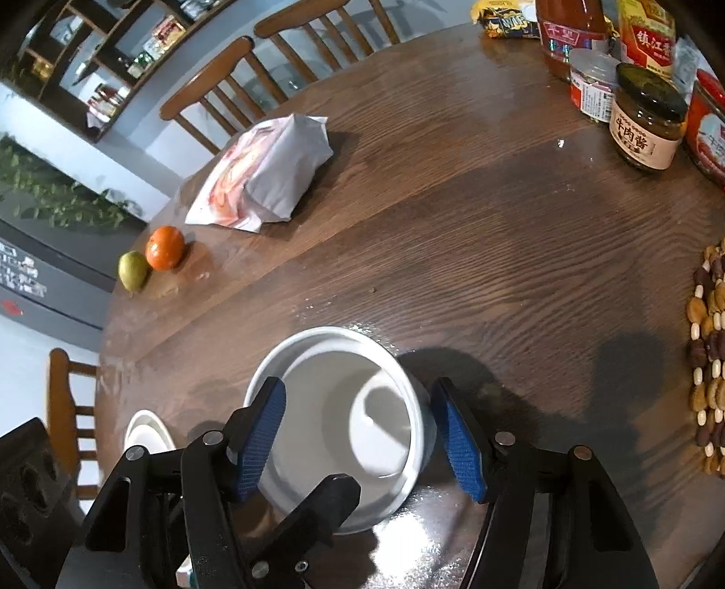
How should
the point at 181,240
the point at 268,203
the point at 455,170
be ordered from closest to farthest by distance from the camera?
1. the point at 455,170
2. the point at 268,203
3. the point at 181,240

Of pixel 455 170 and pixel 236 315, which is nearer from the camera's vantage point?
pixel 455 170

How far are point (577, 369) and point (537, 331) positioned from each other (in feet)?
0.102

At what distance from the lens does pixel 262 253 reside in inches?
9.55

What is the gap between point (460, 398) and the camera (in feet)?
0.313

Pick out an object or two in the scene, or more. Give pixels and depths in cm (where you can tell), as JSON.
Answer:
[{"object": "large white plate", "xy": [146, 430], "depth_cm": 16.5}, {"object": "white bowl", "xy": [331, 408], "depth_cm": 14.4}, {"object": "beaded mat", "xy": [711, 361]}]

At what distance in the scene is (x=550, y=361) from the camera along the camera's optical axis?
120 mm

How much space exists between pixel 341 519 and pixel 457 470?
1.74 inches

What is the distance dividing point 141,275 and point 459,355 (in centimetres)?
46.2

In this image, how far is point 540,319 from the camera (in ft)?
0.425

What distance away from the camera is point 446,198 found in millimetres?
181

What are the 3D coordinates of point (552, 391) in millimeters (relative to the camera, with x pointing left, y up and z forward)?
(-96, -47, 114)

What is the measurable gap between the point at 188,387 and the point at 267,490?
18.7 centimetres

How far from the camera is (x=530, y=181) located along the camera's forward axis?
0.157 metres

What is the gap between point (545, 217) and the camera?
0.478ft

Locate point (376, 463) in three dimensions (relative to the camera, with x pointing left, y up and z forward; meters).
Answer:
(-0.008, -0.090, 0.133)

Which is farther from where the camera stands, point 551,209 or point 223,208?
point 223,208

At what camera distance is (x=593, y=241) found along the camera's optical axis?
0.127m
